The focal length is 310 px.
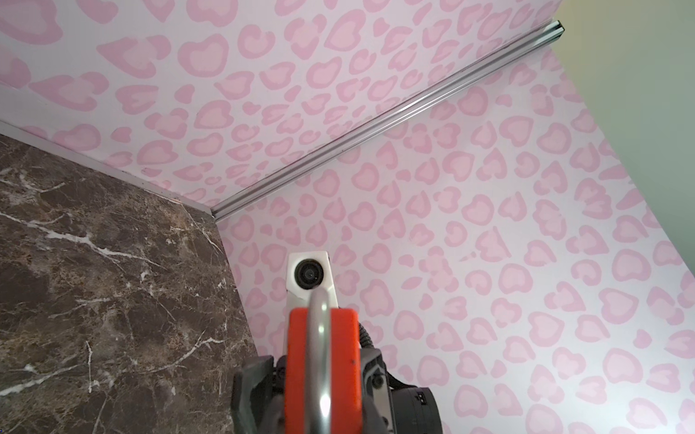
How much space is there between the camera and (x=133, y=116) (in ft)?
1.51

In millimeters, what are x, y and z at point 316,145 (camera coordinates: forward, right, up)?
(802, -86, 170)

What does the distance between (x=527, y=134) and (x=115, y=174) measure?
888 millimetres

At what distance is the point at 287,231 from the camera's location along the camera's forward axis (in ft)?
2.74

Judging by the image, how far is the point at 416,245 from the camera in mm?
787

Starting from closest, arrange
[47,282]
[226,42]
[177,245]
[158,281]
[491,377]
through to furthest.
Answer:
[47,282] → [226,42] → [158,281] → [177,245] → [491,377]

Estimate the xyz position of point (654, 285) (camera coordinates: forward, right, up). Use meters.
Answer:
(0.717, 0.648, -0.139)

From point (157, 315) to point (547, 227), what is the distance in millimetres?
827

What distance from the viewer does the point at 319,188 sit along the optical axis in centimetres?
84.2

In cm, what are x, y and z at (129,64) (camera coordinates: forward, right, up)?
(39.6, -29.0, 18.9)

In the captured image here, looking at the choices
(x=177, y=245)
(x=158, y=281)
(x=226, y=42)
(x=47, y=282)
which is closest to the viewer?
(x=47, y=282)

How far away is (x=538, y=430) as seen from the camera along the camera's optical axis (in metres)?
0.68

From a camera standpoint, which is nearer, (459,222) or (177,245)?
(177,245)

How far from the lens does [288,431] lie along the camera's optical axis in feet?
0.24

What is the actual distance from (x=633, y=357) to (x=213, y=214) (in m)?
1.02

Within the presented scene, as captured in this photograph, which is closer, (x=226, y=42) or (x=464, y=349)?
(x=226, y=42)

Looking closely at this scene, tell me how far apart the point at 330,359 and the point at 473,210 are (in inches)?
30.21

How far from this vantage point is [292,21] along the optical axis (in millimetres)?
470

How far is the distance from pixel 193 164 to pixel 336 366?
65.6cm

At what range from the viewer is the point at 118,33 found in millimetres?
359

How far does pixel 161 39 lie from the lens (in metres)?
0.39

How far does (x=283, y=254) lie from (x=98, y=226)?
0.45 metres
